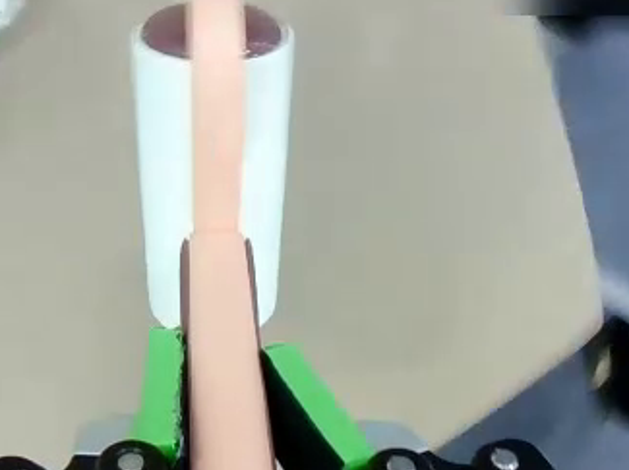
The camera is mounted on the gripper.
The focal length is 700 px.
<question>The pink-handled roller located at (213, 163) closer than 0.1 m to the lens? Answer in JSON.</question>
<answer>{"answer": false}</answer>
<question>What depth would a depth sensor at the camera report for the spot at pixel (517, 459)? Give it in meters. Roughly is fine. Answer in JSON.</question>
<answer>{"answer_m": 0.11}</answer>
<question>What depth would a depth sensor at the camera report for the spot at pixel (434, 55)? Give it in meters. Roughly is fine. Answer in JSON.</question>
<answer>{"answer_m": 0.53}</answer>
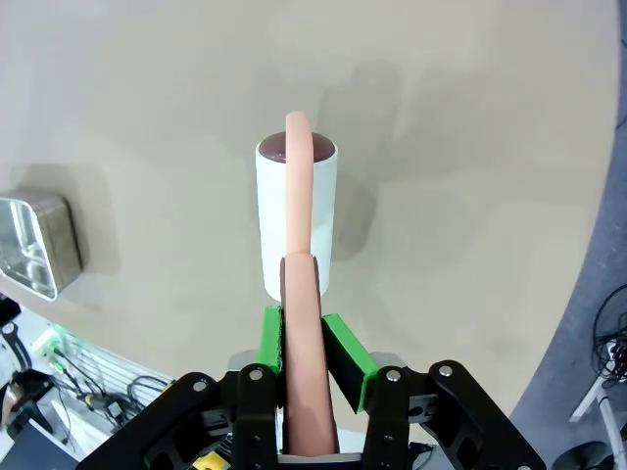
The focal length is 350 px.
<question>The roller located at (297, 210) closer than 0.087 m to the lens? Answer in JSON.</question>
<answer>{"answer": false}</answer>
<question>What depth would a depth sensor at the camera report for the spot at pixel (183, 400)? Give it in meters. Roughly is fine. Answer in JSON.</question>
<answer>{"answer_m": 0.09}</answer>
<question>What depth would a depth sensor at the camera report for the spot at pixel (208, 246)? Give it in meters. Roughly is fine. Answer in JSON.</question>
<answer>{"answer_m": 0.31}</answer>
